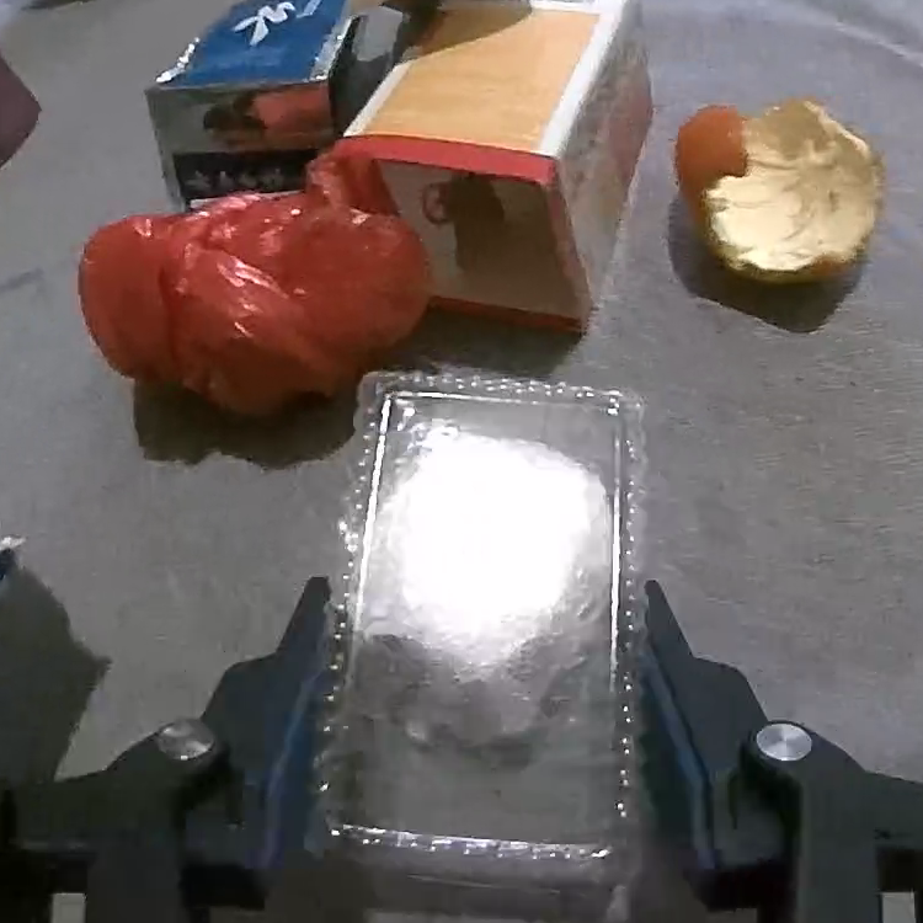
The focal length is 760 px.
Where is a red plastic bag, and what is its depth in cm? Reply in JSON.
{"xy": [254, 294], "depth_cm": 14.5}
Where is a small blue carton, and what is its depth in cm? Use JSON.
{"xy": [266, 60], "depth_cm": 18.7}
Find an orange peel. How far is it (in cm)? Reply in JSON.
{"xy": [795, 196], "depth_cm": 15.2}
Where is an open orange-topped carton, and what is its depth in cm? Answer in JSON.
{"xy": [512, 147], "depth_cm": 13.5}
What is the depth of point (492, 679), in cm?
10.2
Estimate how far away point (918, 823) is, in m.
0.065
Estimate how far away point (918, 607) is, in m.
0.121
